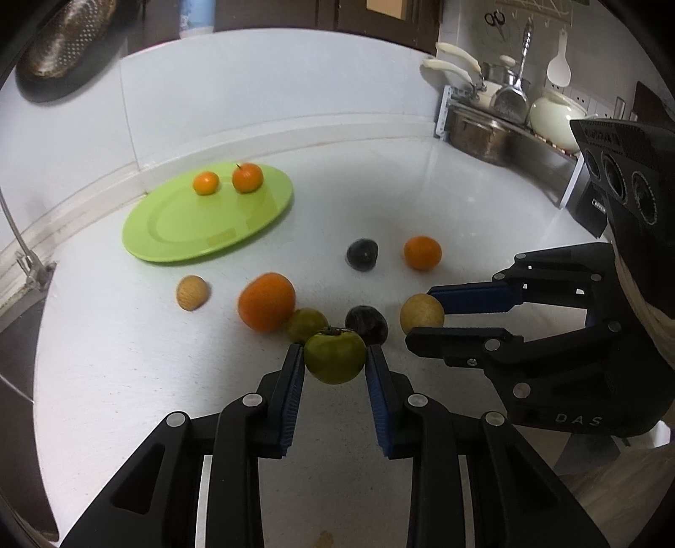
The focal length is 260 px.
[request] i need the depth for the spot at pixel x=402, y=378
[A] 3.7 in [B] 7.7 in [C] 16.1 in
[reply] A
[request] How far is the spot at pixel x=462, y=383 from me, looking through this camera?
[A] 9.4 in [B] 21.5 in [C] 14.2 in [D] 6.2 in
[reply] D
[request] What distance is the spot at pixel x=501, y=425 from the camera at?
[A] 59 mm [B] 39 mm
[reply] A
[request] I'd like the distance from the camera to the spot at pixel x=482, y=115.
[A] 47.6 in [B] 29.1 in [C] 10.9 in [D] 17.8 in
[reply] D
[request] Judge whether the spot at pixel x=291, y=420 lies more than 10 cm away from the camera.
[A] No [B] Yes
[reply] A
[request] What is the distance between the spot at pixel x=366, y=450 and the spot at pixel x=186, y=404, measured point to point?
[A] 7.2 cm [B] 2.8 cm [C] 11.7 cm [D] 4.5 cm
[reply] C
